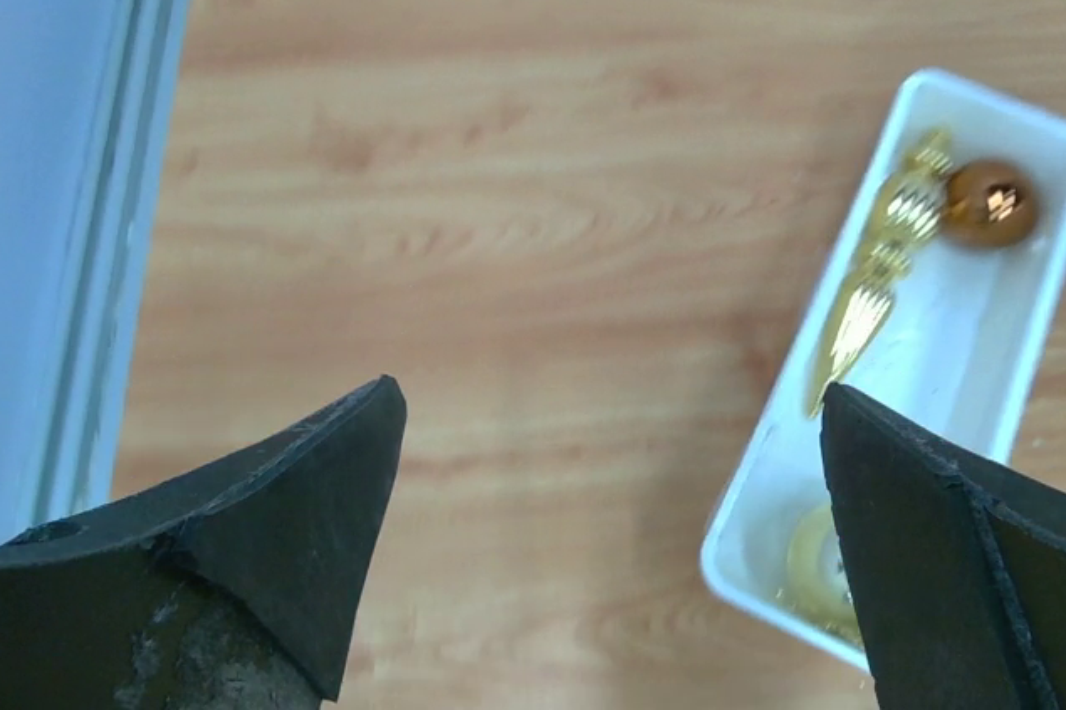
the brown faceted ball @ (991,193) breadth: 4 cm
